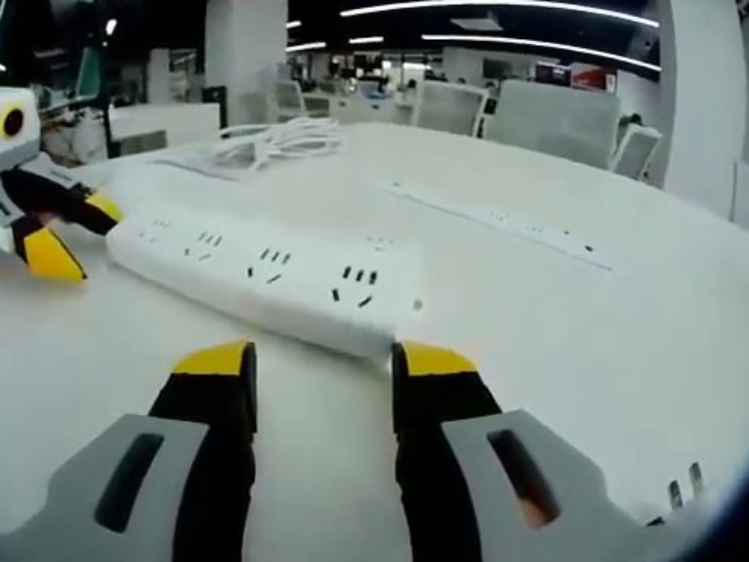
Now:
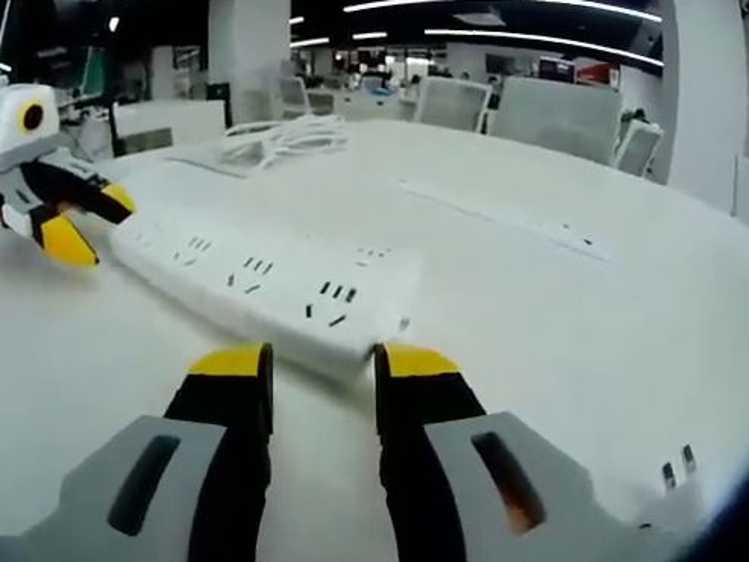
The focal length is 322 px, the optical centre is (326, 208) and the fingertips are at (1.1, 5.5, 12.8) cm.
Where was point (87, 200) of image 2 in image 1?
[70, 210]
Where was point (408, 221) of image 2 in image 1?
[404, 226]
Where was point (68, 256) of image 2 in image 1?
[53, 270]
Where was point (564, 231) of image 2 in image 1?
[565, 237]
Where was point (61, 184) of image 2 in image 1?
[43, 193]
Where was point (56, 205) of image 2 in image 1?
[39, 216]
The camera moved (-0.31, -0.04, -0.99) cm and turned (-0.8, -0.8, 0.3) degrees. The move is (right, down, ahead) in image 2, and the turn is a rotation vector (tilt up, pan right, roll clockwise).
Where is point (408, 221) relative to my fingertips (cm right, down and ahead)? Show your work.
In image 1: (404, 226)
Lens distortion: small
Without the rotation = (404, 226) rotated by (0.8, 0.8, -0.3) degrees = (409, 221)
Disparity in x = 409 − 408 = 1 px, too small to triangulate
Depth by eye ≈ 28.0 cm
Right of the camera ≈ 7.3 cm
Down from the camera ≈ 1.2 cm
Offset = (right, down, depth) − fingertips = (7.3, 1.2, 28.0) − (1.1, 5.5, 12.8) = (6.2, -4.3, 15.2) cm
Between the fingers? no
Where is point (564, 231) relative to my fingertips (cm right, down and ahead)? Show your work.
In image 1: (565, 237)
Lens distortion: too large to triangulate
Depth by eye ≈ 26.0 cm
Right of the camera ≈ 24.1 cm
Down from the camera ≈ 2.3 cm
Offset = (right, down, depth) − fingertips = (24.1, 2.3, 26.0) − (1.1, 5.5, 12.8) = (23.0, -3.2, 13.2) cm
Between the fingers? no
